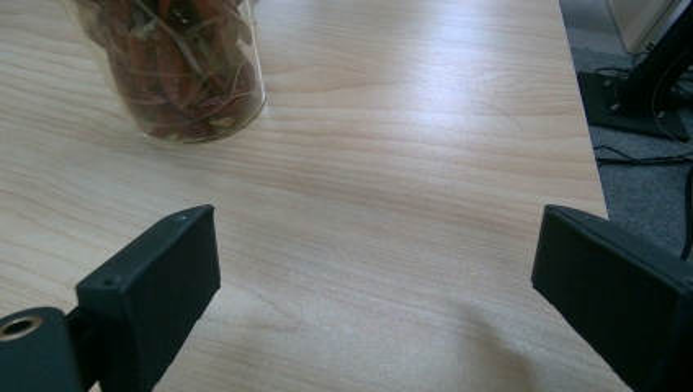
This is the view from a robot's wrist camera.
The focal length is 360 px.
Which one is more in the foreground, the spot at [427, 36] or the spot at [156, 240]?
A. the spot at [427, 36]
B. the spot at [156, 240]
B
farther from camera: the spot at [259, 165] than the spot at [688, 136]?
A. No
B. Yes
A
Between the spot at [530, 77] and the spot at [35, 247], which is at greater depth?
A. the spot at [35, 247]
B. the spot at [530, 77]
B
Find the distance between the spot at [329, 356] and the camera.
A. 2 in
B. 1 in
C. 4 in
C
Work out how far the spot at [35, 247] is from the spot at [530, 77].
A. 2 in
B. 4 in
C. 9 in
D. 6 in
C
